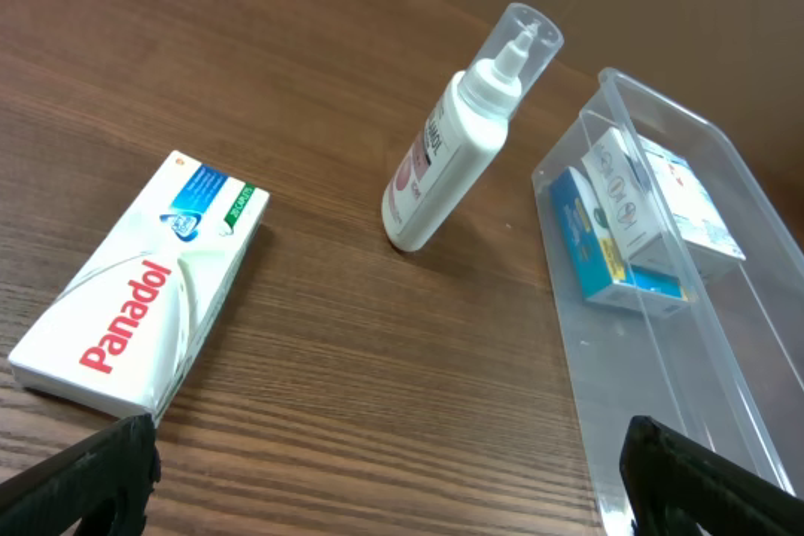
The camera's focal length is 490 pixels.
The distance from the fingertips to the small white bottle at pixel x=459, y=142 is 17 centimetres.
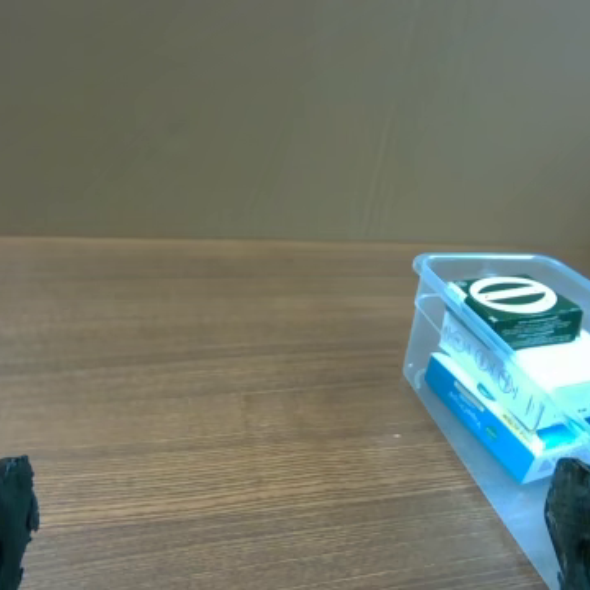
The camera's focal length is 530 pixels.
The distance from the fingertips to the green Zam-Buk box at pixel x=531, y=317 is 29 centimetres.
